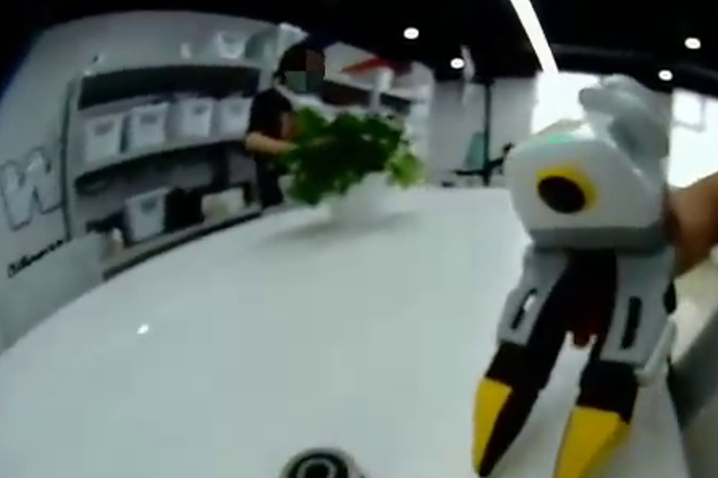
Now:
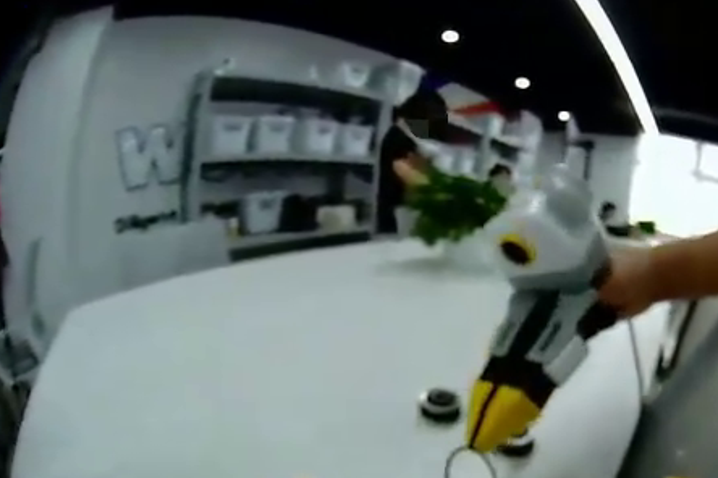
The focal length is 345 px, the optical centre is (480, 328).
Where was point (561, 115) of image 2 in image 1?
[455, 63]
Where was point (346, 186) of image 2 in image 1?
[231, 168]
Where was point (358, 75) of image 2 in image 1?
[233, 45]
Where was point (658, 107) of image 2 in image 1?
[558, 45]
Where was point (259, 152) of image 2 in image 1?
[133, 149]
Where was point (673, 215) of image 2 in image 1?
hidden
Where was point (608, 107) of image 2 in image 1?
[504, 49]
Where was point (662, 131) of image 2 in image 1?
[561, 69]
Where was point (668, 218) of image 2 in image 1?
hidden
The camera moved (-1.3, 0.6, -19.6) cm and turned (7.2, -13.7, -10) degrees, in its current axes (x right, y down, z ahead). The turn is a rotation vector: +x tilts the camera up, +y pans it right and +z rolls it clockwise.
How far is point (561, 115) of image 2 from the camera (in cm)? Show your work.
Same point in image 1: (455, 63)
Lens distortion: too large to triangulate
Estimated depth ≈ 459.0 cm
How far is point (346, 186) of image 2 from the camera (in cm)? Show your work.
Same point in image 1: (231, 168)
Lens distortion: too large to triangulate
Estimated depth ≈ 274.9 cm
